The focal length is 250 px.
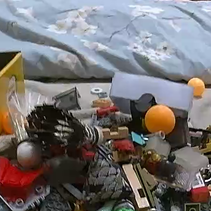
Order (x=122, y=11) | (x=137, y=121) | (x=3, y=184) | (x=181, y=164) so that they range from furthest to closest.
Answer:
(x=122, y=11) → (x=137, y=121) → (x=181, y=164) → (x=3, y=184)

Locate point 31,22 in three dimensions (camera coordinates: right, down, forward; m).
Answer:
(-0.200, -0.246, 0.664)

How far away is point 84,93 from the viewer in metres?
0.490

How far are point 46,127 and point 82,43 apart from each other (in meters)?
0.386

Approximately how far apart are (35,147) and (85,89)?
28.4 cm

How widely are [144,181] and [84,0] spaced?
0.663 meters

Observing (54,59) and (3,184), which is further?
(54,59)

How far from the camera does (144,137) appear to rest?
307 millimetres

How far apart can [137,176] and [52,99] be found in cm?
27.3

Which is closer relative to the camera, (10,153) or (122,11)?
(10,153)

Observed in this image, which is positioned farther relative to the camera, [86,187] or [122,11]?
[122,11]

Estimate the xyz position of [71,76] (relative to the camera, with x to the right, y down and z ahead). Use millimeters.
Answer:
(-75, -67, 553)

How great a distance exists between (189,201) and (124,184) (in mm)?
69

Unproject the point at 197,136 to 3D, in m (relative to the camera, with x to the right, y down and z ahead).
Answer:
(0.126, 0.037, 0.322)

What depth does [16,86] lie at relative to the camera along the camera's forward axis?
416mm

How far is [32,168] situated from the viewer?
0.233 m

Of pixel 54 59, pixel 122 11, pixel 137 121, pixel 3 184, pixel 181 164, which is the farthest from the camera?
pixel 122 11

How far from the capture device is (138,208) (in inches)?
8.49

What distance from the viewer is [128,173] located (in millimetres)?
245

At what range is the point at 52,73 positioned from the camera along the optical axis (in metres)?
0.546

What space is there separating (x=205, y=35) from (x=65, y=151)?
1.949 feet

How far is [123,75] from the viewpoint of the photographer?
1.160ft

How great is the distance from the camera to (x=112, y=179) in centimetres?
21.2
